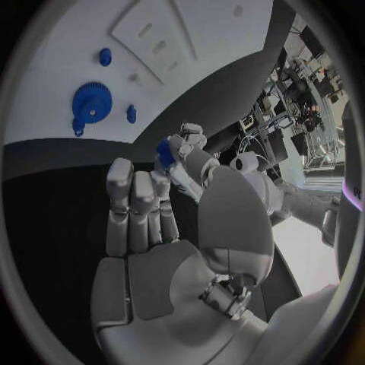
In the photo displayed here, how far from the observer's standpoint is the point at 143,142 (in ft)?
1.054

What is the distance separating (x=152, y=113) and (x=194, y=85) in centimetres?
10.9

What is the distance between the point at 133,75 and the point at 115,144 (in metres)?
0.178

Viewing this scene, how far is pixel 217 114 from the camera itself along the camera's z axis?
36.5 centimetres

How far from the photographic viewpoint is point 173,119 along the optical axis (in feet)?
0.935

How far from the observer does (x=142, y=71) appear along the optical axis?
0.363ft

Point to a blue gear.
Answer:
[92,100]

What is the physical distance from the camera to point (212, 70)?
0.504 ft

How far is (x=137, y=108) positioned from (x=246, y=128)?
2.018m

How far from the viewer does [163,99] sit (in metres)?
0.187

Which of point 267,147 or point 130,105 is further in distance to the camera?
point 267,147

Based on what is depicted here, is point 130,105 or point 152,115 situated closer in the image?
point 130,105

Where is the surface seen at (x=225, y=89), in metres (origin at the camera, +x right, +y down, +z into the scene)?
(0.133, -0.214, 0.231)

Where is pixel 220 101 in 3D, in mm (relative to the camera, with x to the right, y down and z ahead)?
(135, -213, 283)

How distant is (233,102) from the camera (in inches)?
12.27

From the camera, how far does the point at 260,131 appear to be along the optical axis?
88.9cm

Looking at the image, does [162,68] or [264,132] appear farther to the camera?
[264,132]

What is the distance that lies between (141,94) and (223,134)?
1.247 meters
